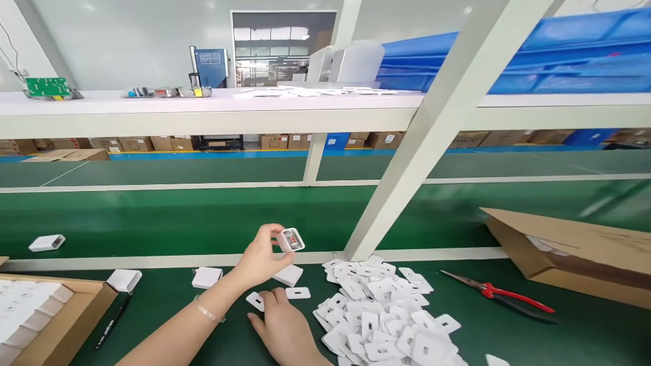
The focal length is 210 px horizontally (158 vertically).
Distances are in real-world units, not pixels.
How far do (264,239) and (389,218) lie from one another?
0.797ft

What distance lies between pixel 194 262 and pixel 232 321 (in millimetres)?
175

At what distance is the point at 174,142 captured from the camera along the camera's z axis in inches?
109.51

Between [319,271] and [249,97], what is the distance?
491mm

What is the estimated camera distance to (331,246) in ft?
3.653

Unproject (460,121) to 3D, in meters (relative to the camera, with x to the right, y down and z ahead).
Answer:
(0.156, -0.100, 0.339)

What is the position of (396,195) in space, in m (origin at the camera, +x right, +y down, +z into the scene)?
(0.110, 0.028, 0.414)

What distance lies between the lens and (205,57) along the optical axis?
89.24 inches

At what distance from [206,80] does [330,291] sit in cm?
327.9

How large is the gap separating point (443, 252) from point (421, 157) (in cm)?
43.9

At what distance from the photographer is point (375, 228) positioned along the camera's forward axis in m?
0.469

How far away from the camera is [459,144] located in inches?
173.05

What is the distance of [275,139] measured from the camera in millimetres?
3243

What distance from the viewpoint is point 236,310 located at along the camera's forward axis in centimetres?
36.4

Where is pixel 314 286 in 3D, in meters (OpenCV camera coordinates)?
(-0.023, 0.297, 0.458)

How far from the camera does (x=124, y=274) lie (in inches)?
13.15

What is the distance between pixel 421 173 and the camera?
15.28 inches

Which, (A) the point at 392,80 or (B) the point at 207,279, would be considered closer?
(B) the point at 207,279

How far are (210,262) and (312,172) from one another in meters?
0.564
